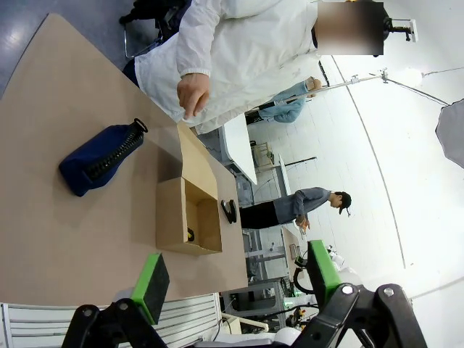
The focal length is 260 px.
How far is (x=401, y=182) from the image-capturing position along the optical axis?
3.775 metres

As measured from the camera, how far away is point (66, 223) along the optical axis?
40.3cm

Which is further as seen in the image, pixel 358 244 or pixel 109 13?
pixel 358 244

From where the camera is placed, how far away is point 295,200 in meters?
2.699

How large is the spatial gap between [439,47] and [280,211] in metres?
4.456

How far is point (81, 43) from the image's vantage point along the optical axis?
0.501 metres

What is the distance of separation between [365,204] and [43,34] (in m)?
4.459

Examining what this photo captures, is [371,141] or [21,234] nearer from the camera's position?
[21,234]

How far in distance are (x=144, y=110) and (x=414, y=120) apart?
4764mm

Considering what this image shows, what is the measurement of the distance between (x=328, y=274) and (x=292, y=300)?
105.25 inches

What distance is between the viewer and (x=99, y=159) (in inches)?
16.03

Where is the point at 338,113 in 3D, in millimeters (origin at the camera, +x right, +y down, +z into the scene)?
(1953, -1220, 4608)

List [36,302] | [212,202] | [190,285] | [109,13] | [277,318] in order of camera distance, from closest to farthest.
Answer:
[36,302] → [190,285] → [212,202] → [109,13] → [277,318]

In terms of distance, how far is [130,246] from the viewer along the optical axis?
55.2cm

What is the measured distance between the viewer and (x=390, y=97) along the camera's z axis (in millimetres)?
4181

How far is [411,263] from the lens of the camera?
10.900 feet

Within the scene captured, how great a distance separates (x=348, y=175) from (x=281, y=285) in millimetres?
2536

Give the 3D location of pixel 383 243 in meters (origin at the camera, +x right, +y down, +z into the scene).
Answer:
(2.372, 1.032, 3.640)

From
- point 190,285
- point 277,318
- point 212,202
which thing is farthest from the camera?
point 277,318

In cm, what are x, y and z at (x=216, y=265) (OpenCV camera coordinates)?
(-6.8, 33.0, 95.5)

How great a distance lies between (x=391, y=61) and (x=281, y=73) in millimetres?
4417

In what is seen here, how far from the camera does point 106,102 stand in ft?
1.872

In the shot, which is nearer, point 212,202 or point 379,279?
point 212,202
